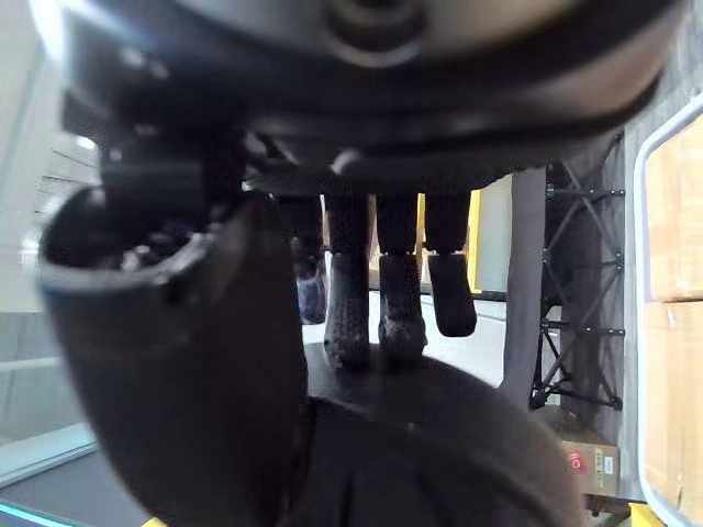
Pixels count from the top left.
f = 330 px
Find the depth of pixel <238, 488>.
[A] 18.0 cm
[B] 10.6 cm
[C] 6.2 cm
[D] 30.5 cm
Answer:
C
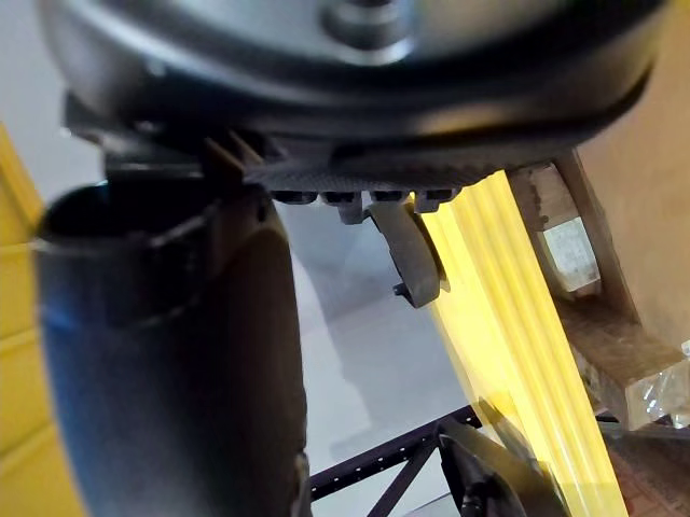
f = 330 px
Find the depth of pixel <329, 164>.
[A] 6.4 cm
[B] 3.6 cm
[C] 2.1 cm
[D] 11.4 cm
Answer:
A
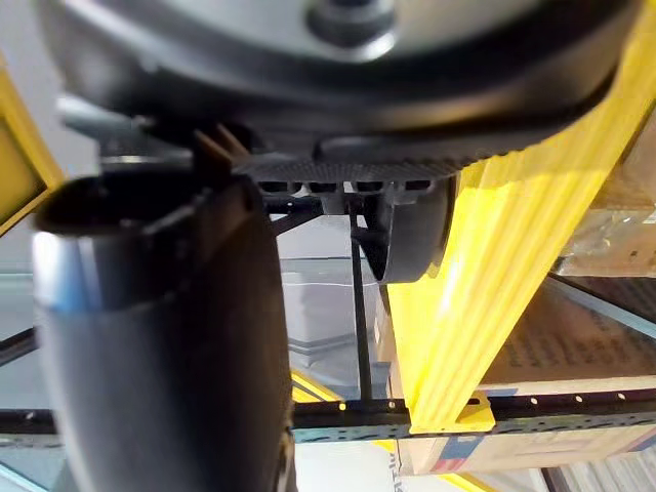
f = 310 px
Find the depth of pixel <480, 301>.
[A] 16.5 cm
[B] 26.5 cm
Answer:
A
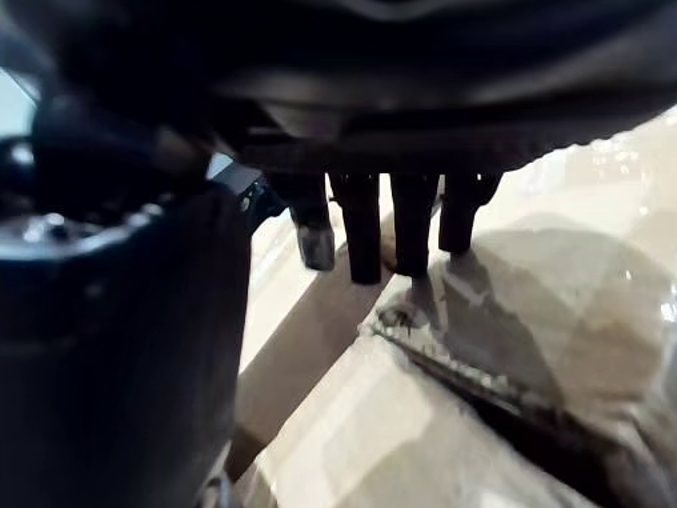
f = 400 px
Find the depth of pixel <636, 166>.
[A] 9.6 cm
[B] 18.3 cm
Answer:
A
